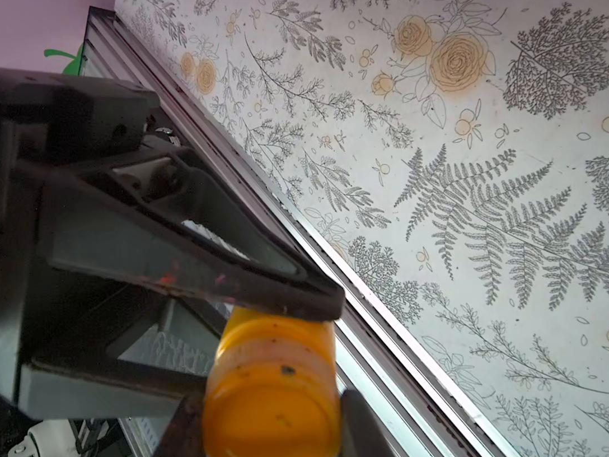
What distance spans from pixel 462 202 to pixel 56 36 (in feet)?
2.19

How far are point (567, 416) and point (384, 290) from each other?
0.14m

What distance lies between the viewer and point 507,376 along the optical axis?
299 millimetres

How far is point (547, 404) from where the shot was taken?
28.7cm

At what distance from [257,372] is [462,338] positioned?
0.894 ft

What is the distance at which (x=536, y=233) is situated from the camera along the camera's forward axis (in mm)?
271

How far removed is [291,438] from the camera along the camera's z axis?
0.08 metres

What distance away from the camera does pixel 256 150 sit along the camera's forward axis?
414mm

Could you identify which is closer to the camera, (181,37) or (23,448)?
(181,37)

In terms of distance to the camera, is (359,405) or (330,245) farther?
(330,245)

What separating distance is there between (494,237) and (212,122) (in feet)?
1.07

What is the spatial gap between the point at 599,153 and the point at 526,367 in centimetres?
14.3

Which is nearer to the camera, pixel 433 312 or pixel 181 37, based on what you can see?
pixel 433 312

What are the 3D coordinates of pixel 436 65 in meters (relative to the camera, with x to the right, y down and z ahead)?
(0.098, -0.115, 0.288)

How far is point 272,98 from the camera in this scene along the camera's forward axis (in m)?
0.39

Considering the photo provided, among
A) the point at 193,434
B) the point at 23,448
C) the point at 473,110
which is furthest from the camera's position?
the point at 23,448

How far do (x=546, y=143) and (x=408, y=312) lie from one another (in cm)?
15.8

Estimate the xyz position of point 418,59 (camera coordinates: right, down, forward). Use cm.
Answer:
(8.7, -12.3, 29.4)

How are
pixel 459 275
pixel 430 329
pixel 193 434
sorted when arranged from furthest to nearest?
pixel 430 329 > pixel 459 275 > pixel 193 434

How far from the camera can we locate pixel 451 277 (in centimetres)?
30.9

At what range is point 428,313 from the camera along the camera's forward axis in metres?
0.33

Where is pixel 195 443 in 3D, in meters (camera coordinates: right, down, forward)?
(-0.023, 0.042, 0.080)

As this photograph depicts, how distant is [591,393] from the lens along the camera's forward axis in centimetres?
27.0
